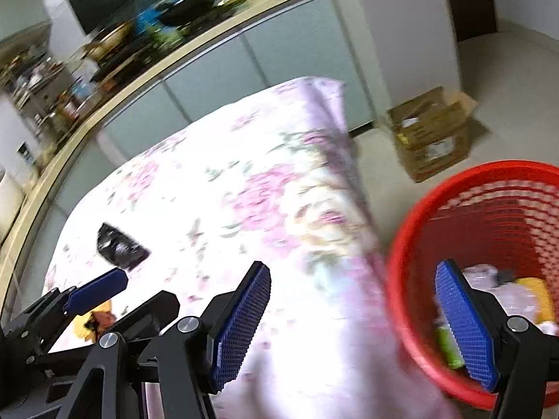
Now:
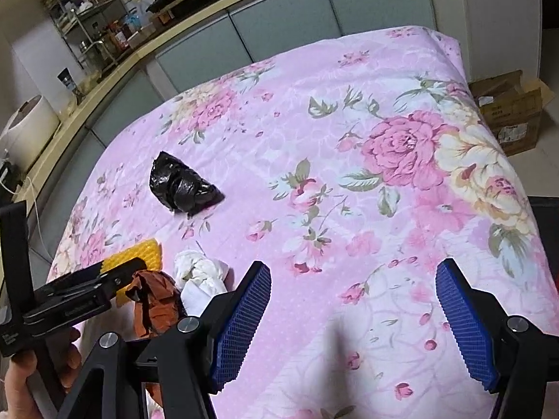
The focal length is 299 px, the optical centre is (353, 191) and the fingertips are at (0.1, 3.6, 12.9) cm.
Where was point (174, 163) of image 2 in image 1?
[112, 231]
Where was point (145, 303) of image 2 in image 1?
[96, 331]
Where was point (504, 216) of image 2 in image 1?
[325, 243]
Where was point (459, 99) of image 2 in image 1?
[311, 146]
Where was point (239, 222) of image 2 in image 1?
[158, 271]
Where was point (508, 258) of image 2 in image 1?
[323, 277]
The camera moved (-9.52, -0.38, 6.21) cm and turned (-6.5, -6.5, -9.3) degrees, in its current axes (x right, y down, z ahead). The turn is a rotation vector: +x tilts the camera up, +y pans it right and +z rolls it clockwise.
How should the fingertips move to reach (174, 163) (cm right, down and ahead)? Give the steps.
Same point in image 1: (112, 231)
Lens distortion: too large to triangulate
Estimated depth ≈ 26.1 cm
Right of the camera ≈ -18.0 cm
Down from the camera ≈ -2.9 cm
From the fingertips = (right, down, depth) - fingertips = (-18.0, -2.9, 26.1) - (0.1, 3.6, 12.9) = (-18.1, -6.5, 13.2) cm
Between the fingers? no
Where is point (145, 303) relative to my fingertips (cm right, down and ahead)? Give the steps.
Same point in image 1: (96, 331)
Lens distortion: too large to triangulate
Estimated depth ≈ 14.7 cm
Right of the camera ≈ -13.3 cm
Down from the camera ≈ 7.1 cm
From the fingertips = (right, down, depth) - fingertips = (-13.3, 7.1, 14.7) - (0.1, 3.6, 12.9) = (-13.4, 3.5, 1.8) cm
Between the fingers? no
